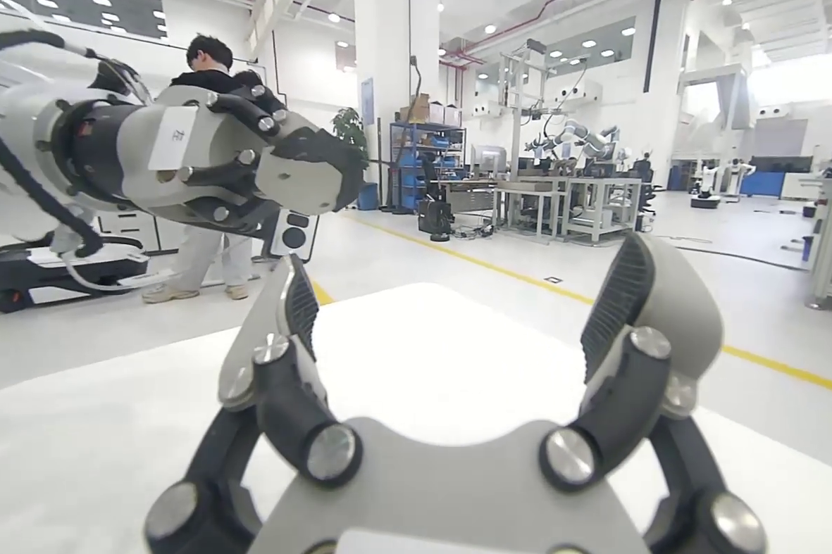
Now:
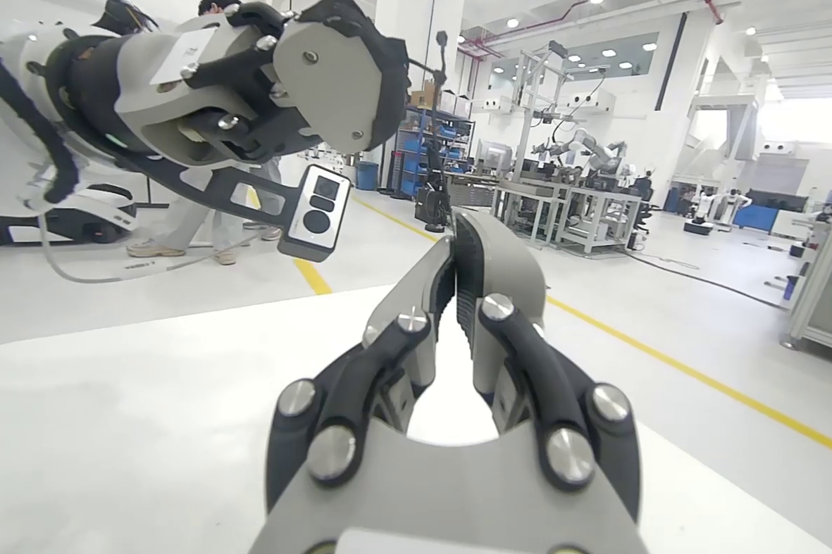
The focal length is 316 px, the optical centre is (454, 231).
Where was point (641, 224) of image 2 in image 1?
[646, 206]
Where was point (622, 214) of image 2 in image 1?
[625, 198]
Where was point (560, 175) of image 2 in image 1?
[557, 168]
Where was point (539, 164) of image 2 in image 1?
[535, 161]
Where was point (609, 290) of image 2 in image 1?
hidden
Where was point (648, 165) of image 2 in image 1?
[645, 146]
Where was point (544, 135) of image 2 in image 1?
[535, 131]
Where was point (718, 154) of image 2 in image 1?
[714, 126]
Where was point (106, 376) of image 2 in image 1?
[124, 397]
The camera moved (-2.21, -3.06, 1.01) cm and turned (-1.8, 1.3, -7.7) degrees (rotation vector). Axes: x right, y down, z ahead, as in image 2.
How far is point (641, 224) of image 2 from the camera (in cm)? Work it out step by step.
Match in image 1: (646, 206)
Lens distortion: small
Without the rotation = (646, 206) rotated by (1.8, -1.3, 7.7) degrees = (639, 222)
Shift in x = 639 - 641 = -2 px, too small to triangulate
Estimated depth ≈ 456.8 cm
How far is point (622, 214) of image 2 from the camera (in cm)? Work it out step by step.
Match in image 1: (625, 198)
Lens distortion: small
Without the rotation = (625, 198) rotated by (1.8, -1.3, 7.7) degrees = (620, 211)
Shift in y = 211 - 214 = -3 px, too small to triangulate
Estimated depth ≈ 409.4 cm
